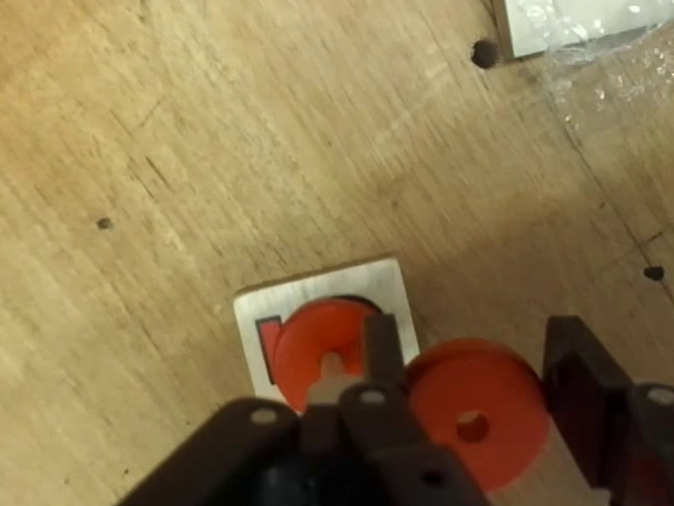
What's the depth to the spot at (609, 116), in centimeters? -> Close to 23.6 centimeters.
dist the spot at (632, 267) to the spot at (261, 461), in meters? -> They're about 0.173 meters apart.
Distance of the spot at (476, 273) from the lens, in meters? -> The camera is 0.240 meters from the spot at (476, 273).
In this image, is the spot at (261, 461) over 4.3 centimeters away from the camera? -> yes
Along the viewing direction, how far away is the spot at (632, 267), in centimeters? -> Roughly 24.0 centimeters from the viewpoint.
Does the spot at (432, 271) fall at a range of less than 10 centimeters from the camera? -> no
